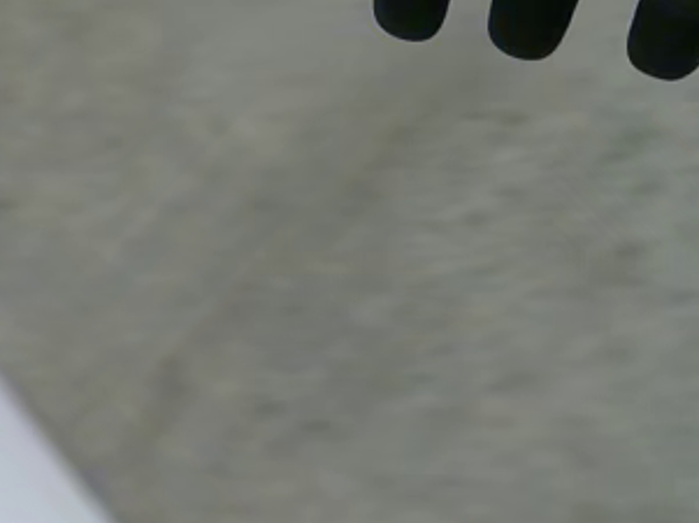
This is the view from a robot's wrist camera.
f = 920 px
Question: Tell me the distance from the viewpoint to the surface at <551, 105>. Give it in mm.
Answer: about 683 mm

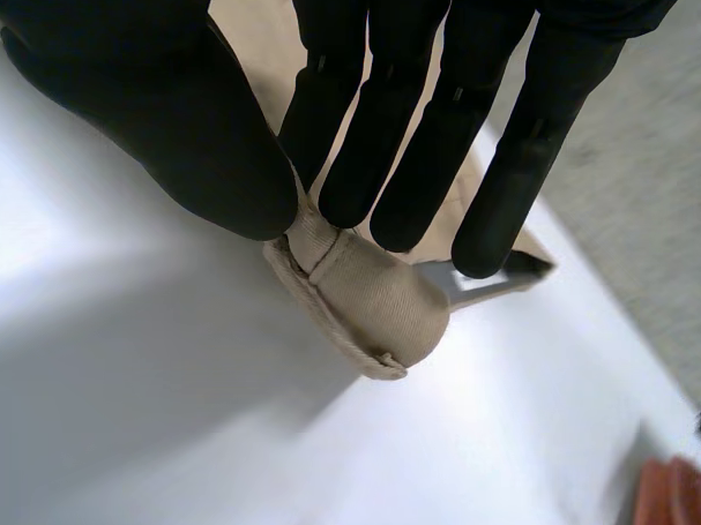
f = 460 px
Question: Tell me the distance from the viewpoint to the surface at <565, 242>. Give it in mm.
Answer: about 579 mm

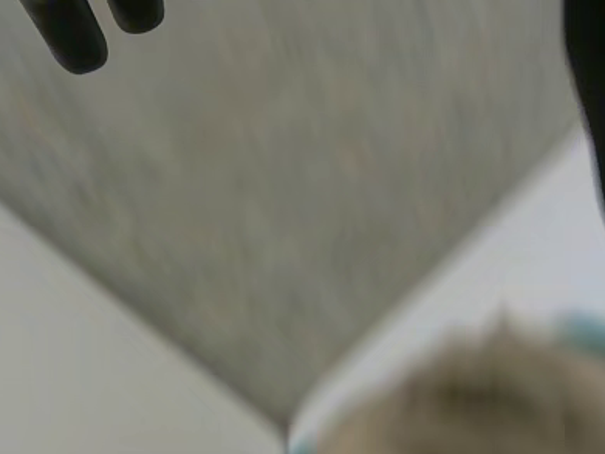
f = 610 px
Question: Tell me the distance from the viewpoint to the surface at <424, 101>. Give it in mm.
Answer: about 577 mm

